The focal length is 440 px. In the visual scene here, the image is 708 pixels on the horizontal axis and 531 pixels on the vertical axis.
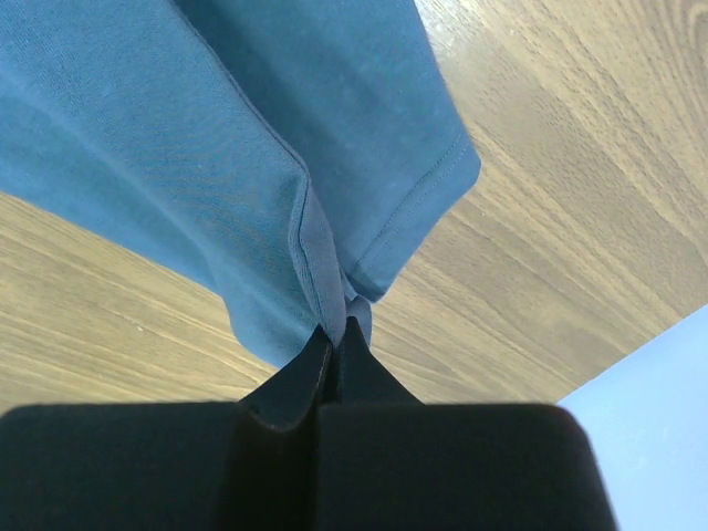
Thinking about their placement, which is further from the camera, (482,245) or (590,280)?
(590,280)

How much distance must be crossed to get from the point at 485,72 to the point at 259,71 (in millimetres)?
92

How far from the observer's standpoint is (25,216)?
0.193 m

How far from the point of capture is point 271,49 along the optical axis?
166 mm

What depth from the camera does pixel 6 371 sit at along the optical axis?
247 mm

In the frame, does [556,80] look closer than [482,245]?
Yes

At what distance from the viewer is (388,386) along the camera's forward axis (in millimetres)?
87

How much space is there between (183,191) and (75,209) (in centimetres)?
5.2

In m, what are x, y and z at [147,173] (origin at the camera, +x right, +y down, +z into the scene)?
(-0.085, -0.039, 0.178)

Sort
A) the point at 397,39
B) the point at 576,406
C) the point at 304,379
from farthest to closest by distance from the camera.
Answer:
the point at 576,406 → the point at 397,39 → the point at 304,379

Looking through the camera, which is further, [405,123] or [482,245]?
[482,245]

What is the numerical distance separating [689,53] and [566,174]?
66mm

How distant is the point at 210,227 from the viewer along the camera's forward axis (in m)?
0.189

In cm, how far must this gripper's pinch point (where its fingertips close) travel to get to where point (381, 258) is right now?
7.9

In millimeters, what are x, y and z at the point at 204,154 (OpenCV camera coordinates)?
(-61, -46, 176)

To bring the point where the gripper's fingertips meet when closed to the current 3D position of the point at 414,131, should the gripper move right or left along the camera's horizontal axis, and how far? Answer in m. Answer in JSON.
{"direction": "right", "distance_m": 0.030}

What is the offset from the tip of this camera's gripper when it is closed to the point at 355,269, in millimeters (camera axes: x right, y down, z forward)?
(5, -19, 73)

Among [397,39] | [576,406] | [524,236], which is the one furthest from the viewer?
[576,406]

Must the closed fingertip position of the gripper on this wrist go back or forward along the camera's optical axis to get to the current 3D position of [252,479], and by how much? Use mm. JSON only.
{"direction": "back", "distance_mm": 108}

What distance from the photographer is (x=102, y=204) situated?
0.623 feet

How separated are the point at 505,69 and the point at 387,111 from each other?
0.051 m

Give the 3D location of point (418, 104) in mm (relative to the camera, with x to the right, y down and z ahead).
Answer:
(26, -69, 183)

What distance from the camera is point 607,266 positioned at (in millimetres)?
252

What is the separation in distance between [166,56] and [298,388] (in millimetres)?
135

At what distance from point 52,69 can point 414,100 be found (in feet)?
0.443

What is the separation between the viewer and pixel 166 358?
0.256 metres

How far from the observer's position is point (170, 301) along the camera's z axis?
0.757 feet
